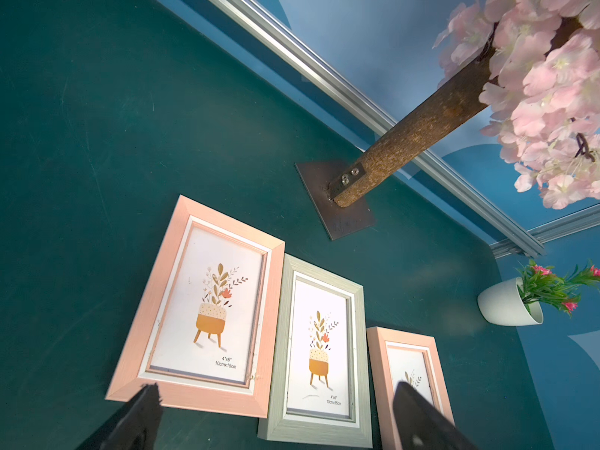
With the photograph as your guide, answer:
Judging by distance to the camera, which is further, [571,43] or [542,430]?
[542,430]

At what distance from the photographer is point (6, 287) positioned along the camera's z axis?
6.79 inches

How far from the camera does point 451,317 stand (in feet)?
1.660

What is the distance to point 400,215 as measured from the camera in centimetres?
54.5

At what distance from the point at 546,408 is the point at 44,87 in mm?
988

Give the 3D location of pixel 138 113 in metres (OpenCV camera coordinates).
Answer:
(-0.197, -0.126, 0.292)

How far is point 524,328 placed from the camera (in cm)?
64.8

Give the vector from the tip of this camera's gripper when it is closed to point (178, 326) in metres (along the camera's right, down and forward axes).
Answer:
(-0.105, 0.036, 0.130)

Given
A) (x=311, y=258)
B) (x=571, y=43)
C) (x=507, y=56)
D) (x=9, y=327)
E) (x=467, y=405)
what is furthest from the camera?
(x=467, y=405)

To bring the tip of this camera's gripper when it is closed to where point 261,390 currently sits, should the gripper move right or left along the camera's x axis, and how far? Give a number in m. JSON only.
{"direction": "left", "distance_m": 0.030}

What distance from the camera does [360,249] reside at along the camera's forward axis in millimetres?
431

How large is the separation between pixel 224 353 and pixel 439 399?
1.120 feet

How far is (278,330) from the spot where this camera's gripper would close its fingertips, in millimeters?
193

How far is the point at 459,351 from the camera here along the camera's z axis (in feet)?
1.573

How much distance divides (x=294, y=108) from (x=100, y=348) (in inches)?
17.31

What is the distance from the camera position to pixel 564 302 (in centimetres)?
49.2

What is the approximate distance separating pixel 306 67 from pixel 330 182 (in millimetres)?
189

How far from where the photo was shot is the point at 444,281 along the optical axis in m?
0.541

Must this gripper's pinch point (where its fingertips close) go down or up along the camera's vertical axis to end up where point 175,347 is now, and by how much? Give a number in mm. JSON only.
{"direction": "down", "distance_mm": 51}

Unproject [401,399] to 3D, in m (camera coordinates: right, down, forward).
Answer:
(0.036, 0.059, 0.093)

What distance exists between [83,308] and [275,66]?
447 mm

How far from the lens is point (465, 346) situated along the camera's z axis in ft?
1.628

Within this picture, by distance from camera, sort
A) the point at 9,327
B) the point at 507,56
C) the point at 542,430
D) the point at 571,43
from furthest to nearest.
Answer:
the point at 542,430
the point at 507,56
the point at 571,43
the point at 9,327

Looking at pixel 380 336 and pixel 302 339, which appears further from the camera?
pixel 380 336

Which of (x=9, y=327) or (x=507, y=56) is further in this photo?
(x=507, y=56)

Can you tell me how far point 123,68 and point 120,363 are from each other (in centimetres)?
32.1

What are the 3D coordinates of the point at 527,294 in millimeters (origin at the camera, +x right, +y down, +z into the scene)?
(438, 127, 526)
